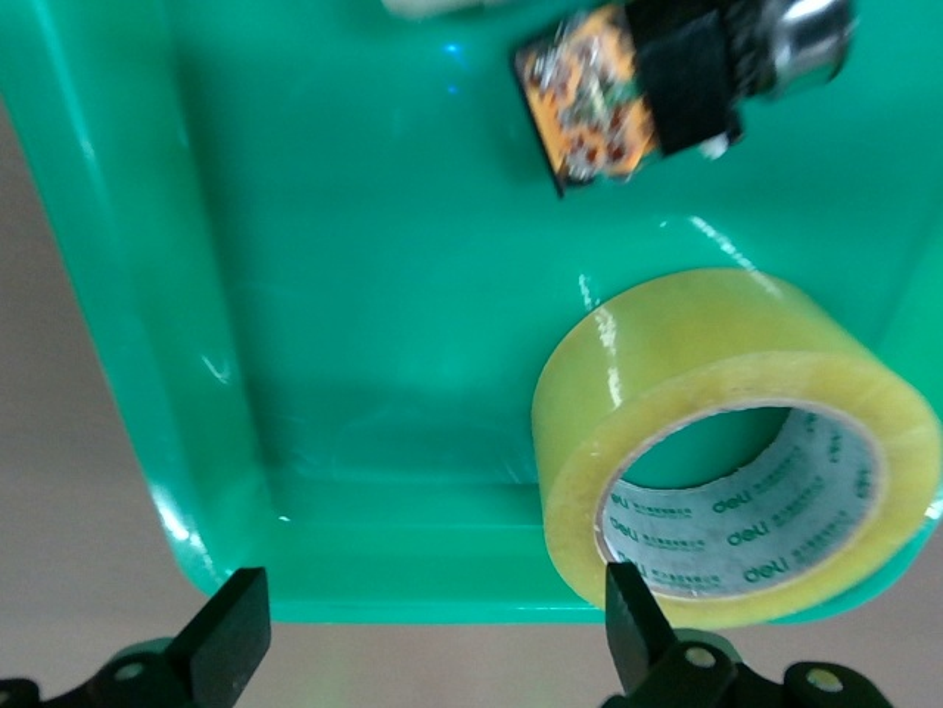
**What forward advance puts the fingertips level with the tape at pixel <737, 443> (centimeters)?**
5.1 cm

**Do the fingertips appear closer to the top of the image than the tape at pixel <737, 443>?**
No

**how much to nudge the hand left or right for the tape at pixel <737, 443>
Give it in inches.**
Right 4.2 in

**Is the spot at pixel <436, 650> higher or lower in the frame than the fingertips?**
Lower

